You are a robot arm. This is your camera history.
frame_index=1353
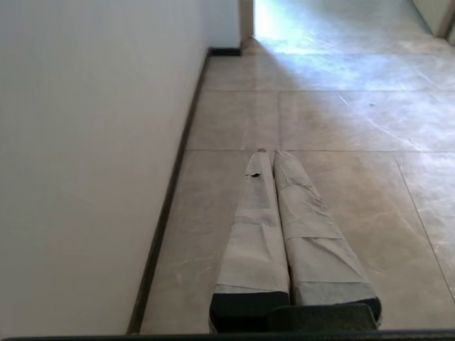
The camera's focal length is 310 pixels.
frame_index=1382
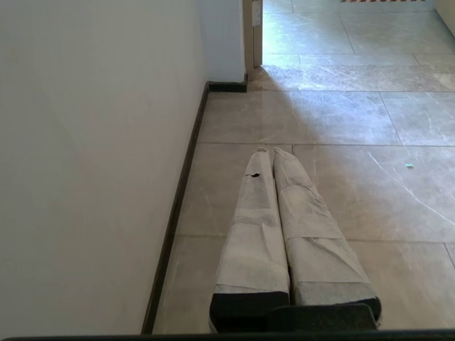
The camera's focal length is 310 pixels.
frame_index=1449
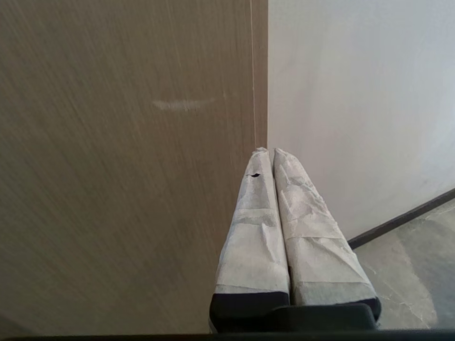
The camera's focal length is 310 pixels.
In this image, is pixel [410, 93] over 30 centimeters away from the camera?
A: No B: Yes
B
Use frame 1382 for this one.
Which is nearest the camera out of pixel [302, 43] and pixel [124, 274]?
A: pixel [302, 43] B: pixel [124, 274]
B
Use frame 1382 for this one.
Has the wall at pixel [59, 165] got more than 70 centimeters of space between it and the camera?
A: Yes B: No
B
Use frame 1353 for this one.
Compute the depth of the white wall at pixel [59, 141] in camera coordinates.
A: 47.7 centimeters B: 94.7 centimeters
A
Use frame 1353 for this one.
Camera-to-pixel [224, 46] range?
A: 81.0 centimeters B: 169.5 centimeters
B
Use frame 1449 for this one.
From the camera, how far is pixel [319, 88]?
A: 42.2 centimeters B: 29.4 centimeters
A
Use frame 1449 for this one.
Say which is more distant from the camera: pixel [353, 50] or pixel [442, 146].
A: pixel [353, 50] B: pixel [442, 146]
B
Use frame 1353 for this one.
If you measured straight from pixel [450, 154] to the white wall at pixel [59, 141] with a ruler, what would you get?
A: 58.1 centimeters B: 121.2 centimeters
B
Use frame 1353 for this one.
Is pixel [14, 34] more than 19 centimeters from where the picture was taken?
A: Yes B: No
A
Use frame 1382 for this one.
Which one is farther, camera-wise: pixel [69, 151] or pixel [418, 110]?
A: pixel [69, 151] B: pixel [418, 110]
B
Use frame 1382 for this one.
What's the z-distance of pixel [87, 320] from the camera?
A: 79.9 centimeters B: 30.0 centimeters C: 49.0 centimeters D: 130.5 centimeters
C
